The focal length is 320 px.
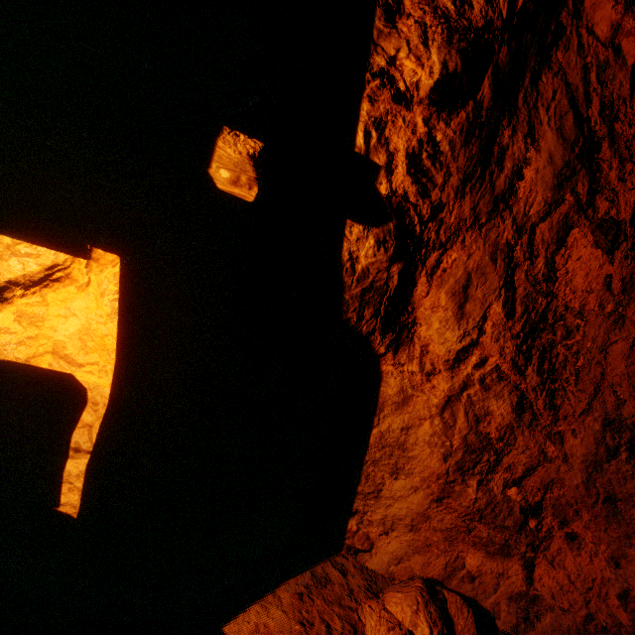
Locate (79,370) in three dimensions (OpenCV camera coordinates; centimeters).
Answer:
(-103, 23, 137)

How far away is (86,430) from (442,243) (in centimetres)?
181

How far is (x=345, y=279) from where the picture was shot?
135cm

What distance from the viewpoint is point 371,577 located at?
1.80 metres

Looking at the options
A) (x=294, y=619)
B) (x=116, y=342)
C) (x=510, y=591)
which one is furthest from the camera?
(x=510, y=591)

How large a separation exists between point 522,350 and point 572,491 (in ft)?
2.91

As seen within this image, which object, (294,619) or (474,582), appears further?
(474,582)

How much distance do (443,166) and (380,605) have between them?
6.69 ft

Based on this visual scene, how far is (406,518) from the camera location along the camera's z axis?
1809 millimetres

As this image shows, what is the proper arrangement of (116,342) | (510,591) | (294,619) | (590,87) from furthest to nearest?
(510,591)
(590,87)
(294,619)
(116,342)

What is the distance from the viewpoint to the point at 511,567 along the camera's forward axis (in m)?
1.80

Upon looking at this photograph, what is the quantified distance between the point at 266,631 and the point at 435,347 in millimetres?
1482

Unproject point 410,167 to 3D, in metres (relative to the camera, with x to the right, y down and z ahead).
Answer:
(0.37, -0.60, 1.27)

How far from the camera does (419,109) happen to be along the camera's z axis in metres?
1.21

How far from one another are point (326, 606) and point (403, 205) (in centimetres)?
188

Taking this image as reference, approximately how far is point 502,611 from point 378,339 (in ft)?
5.55

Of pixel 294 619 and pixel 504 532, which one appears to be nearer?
pixel 294 619

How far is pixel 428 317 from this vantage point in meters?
1.66

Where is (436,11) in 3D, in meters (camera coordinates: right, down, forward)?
(0.43, -1.11, 1.15)

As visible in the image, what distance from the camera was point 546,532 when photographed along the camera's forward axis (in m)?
1.82

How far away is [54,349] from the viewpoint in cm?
136

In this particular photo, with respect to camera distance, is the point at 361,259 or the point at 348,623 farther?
the point at 348,623

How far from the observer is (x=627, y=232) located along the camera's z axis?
1709 millimetres
